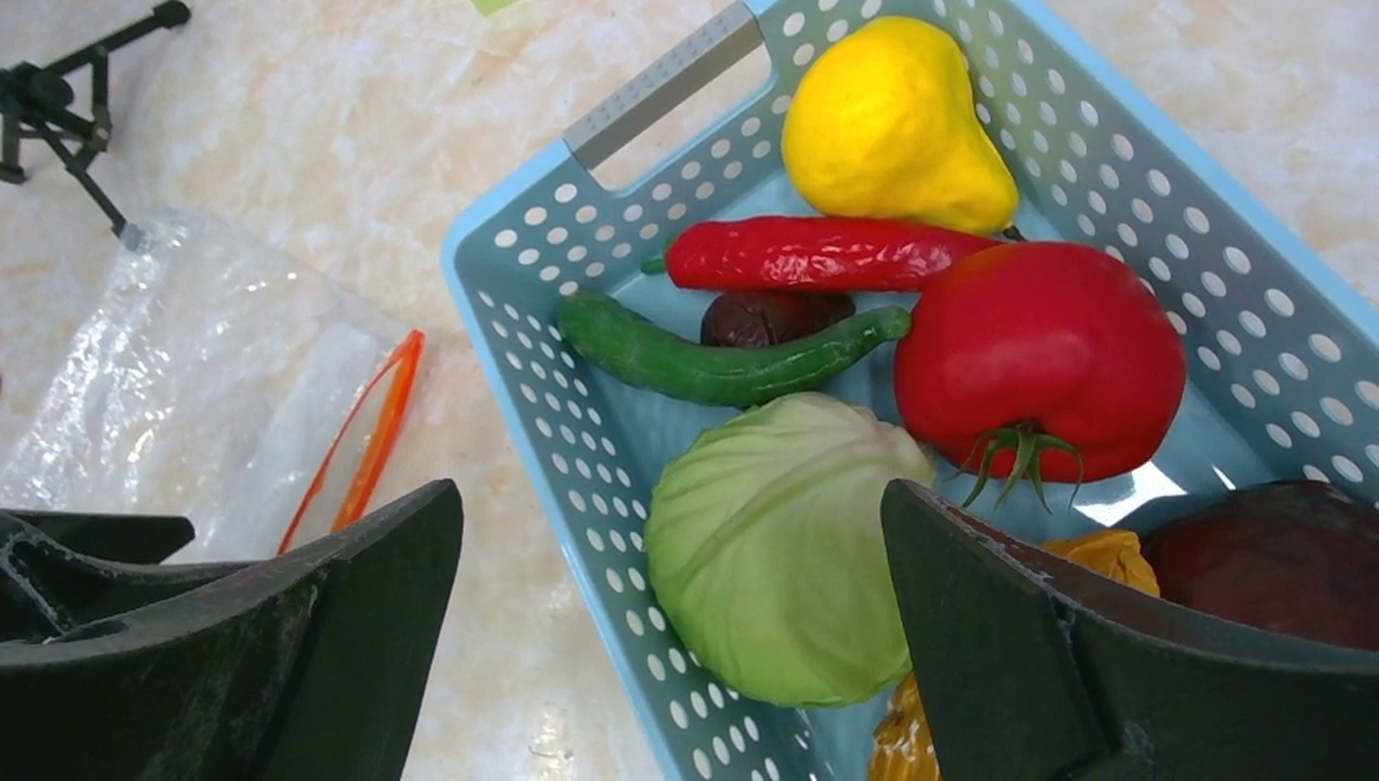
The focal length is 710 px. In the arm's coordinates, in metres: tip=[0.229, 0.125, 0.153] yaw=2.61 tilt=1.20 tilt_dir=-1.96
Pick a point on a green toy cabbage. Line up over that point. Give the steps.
Green toy cabbage: at (768, 570)
Where the gripper would land: (744, 523)
Error right in the image ≈ 0.006 m
Error up in the image ≈ -0.013 m
Image right, in the arm's axes = (cos(yaw), sin(yaw)) = (cos(2.61), sin(2.61)) = (-0.862, 0.507)
Image up, in the arm's axes = (-sin(yaw), cos(yaw)) = (-0.507, -0.862)
Move = error right · image right + error up · image up = 0.006 · (-0.862, 0.507) + (-0.013) · (-0.507, -0.862) = (0.001, 0.014) m
Target = tip + move = (0.229, 0.125) + (0.001, 0.014) = (0.230, 0.139) m
Length of the move = √(0.001² + 0.014²) = 0.014 m
Lined up before the move (within 0.02 m)? 0.014 < 0.02, so yes
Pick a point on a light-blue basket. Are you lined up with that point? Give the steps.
Light-blue basket: at (1127, 191)
Where the gripper would land: (744, 523)
Error right in the image ≈ 0.117 m
Error up in the image ≈ 0.098 m
Image right, in the arm's axes = (cos(yaw), sin(yaw)) = (cos(2.61), sin(2.61)) = (-0.862, 0.507)
Image up, in the arm's axes = (-sin(yaw), cos(yaw)) = (-0.507, -0.862)
Move = error right · image right + error up · image up = 0.117 · (-0.862, 0.507) + 0.098 · (-0.507, -0.862) = (-0.151, -0.025) m
Target = tip + move = (0.229, 0.125) + (-0.151, -0.025) = (0.078, 0.100) m
Length of the move = √((-0.151)² + (-0.025)²) = 0.153 m
Lined up (within 0.02 m)? 0.153 ≥ 0.02, so no
